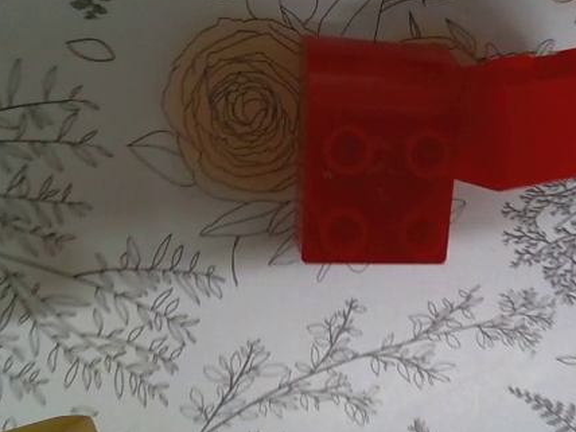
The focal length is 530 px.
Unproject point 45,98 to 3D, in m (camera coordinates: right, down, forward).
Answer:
(-0.051, -0.025, 0.118)

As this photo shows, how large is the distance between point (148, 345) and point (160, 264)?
0.021 meters

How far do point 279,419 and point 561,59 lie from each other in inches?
4.22

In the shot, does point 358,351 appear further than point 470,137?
Yes

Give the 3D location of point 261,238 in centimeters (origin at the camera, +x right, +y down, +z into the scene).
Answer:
(-0.6, 0.6, 12.7)

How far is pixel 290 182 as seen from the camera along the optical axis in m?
0.125

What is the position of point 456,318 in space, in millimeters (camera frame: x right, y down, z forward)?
(45, 27, 133)

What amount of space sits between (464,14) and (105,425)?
132mm

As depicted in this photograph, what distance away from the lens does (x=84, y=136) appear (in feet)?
0.394

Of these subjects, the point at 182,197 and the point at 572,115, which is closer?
the point at 572,115

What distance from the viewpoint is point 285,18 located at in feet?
0.388

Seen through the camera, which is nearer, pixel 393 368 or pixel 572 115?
pixel 572 115

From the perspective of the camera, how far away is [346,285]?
0.130 m

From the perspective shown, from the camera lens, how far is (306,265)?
0.421 feet

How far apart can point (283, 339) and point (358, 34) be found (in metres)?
0.075

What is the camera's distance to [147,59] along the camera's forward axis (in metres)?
0.118

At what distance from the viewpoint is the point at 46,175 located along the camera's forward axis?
4.77 inches

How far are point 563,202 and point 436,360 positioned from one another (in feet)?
0.175

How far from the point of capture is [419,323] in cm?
13.3

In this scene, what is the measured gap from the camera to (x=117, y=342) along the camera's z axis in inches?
5.07

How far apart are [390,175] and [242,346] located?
2.26 inches
